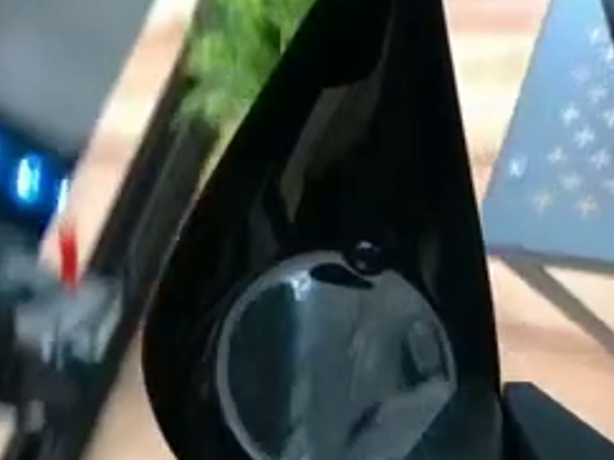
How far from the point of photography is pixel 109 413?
63.3 centimetres

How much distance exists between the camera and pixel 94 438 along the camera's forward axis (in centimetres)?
63.3

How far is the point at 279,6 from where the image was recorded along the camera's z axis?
1.459 feet

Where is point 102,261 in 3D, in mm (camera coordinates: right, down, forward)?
(-157, 26, 682)

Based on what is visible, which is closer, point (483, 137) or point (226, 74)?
point (226, 74)

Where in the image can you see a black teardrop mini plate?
[317, 317]

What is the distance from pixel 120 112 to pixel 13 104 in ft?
8.206

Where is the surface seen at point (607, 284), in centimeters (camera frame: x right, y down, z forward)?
(15.4, 2.7, 40.4)

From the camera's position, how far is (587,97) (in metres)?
0.269

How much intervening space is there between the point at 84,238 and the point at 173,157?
0.107 meters

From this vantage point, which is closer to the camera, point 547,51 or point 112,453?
point 547,51

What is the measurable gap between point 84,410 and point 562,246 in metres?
0.467

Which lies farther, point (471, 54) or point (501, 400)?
point (471, 54)

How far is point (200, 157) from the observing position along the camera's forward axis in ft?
2.229

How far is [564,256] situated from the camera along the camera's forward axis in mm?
253

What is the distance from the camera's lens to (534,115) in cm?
28.2

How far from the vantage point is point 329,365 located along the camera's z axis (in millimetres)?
125

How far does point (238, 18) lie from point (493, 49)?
172mm
